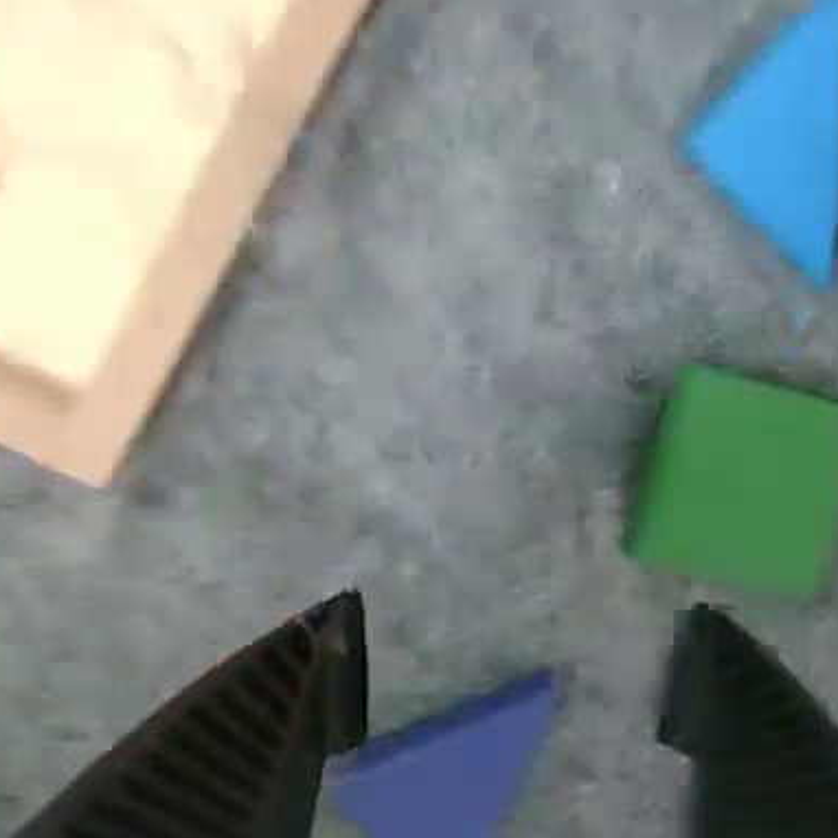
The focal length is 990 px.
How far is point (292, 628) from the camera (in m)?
0.117
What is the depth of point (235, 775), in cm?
9.6
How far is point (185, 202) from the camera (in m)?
0.153
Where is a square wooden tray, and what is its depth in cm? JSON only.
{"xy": [137, 84], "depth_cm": 15.2}
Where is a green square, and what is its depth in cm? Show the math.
Location: (751, 463)
Opposite edges: (721, 582), (773, 387)
Size in pixels = √((773 − 721)² + (582 − 387)²) = 202 px
True size ≈ 3.6 cm
Depth = focal length × true size ÷ size in pixels = 990 × 3.6 ÷ 202 = 17.6 cm
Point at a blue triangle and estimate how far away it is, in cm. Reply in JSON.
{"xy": [771, 141], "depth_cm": 15.7}
